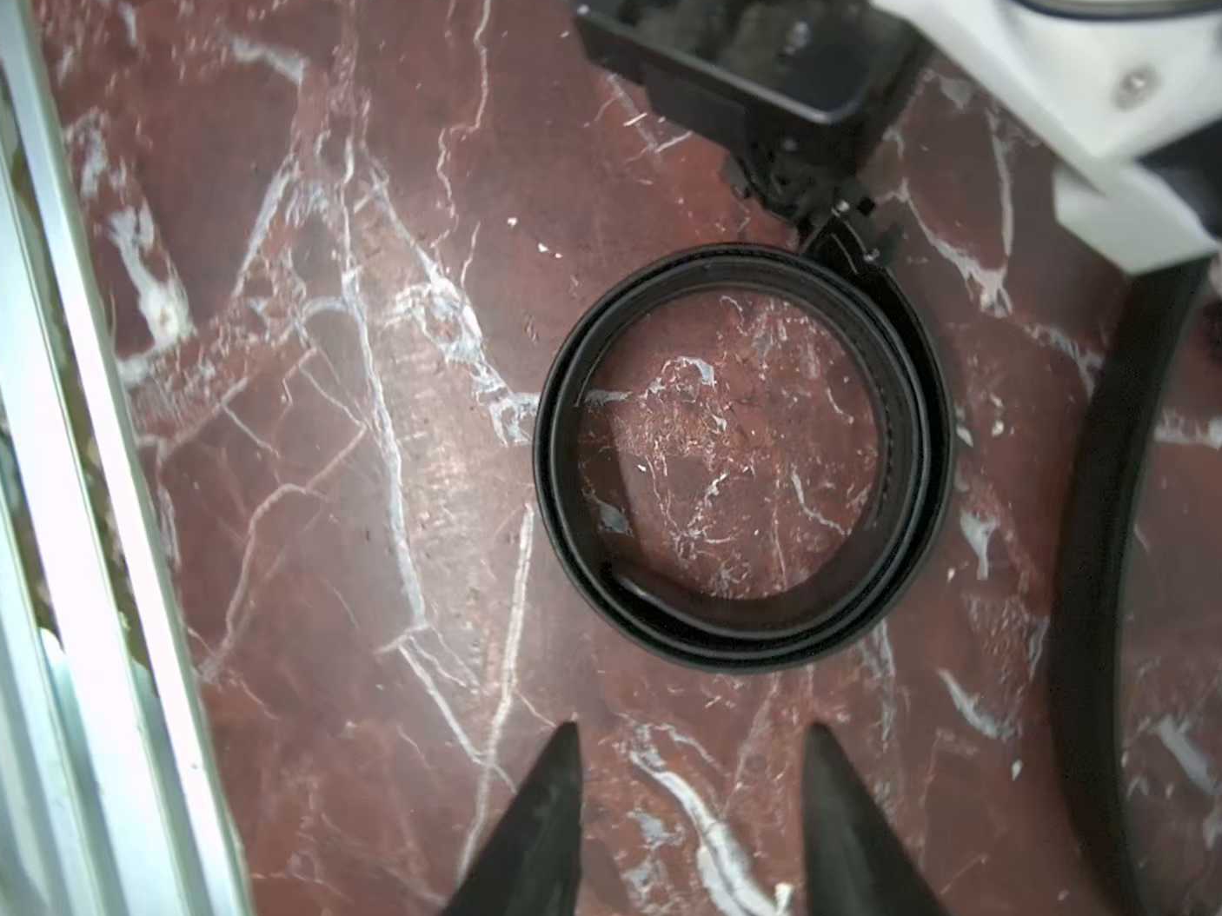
Would a 20 cm slot accommodate the black belt at pixel (833, 280) widthwise? Yes
